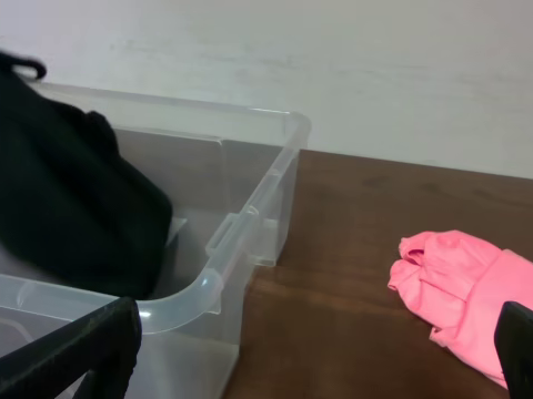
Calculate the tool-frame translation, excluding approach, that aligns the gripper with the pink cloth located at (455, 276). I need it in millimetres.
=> 114 millimetres right / 113 millimetres down.
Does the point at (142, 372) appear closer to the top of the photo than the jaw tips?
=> No.
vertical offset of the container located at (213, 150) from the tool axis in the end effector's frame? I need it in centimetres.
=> 4.5 centimetres down.
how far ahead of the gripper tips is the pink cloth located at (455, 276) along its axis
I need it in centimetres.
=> 17.5 centimetres.
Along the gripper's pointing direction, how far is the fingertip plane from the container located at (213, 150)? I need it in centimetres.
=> 31.0 centimetres.
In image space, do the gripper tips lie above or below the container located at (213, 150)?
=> Below.
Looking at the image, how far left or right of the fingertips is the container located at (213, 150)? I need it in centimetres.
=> 11.6 centimetres left.
